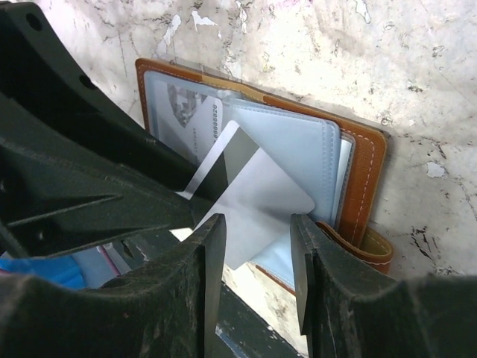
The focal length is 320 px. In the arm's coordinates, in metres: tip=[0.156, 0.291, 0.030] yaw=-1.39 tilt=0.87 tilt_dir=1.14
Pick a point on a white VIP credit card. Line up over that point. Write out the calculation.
White VIP credit card: pixel (240, 186)
Spot straight below the gripper: (275, 212)
Offset right in the image ≈ -0.021 m
Offset up in the image ≈ 0.008 m
Image right, in the arm's axes = (cos(yaw), sin(yaw)) = (cos(-1.39), sin(-1.39)) = (0.180, -0.984)
Image up, in the arm's axes = (-sin(yaw), cos(yaw)) = (0.984, 0.180)
Move = offset right * image right + offset up * image up = -0.021 * (0.180, -0.984) + 0.008 * (0.984, 0.180) = (0.004, 0.022) m
Target = tip + move = (0.156, 0.291) + (0.004, 0.022) = (0.160, 0.313) m
Length of the move = sqrt(0.004^2 + 0.022^2) = 0.022 m
Already lined up (within 0.02 m)? 0.022 >= 0.02, so no
